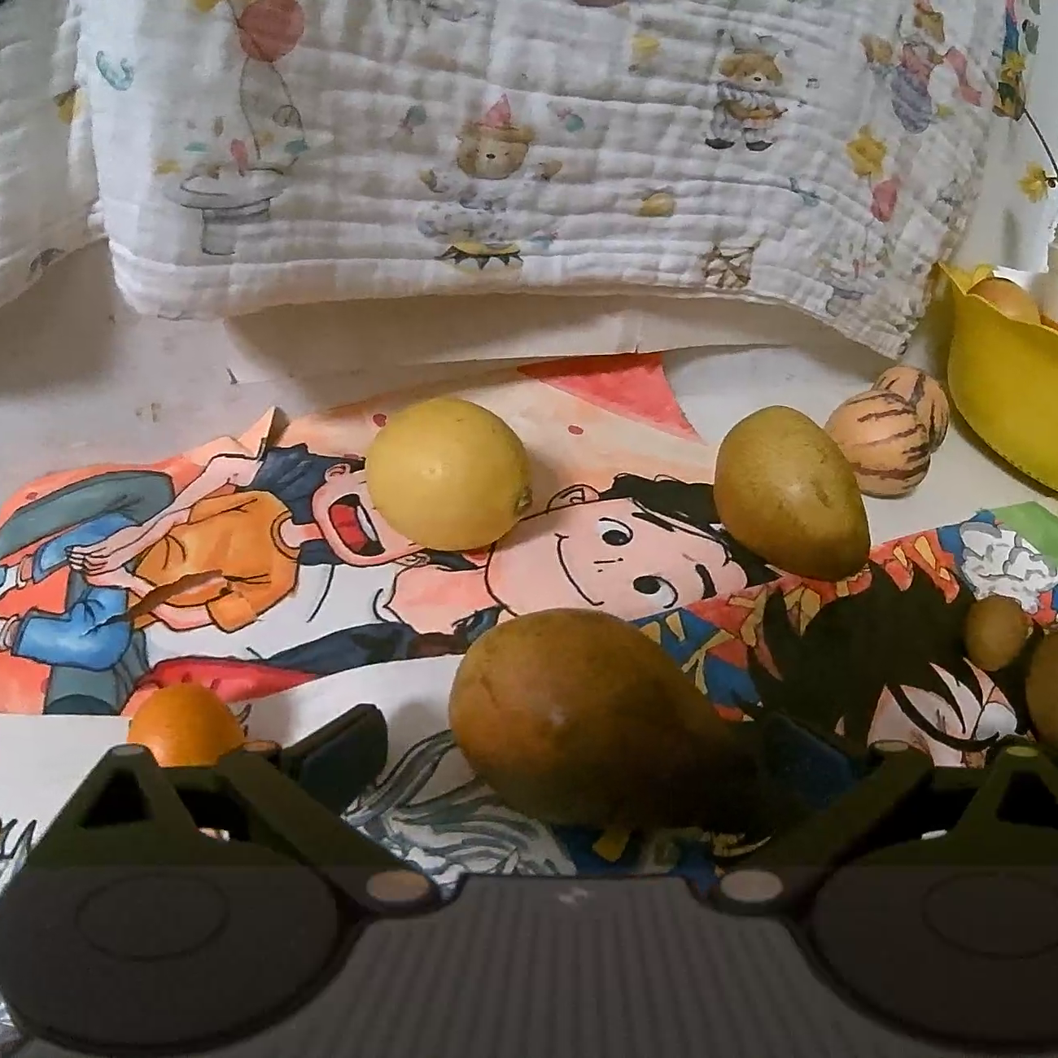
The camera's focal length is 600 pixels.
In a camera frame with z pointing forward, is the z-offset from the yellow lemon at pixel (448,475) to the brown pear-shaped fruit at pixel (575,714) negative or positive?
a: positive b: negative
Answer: b
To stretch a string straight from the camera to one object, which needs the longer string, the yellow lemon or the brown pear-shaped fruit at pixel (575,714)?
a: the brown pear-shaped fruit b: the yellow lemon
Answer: b
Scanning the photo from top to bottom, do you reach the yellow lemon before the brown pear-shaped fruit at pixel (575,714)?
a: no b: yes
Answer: b
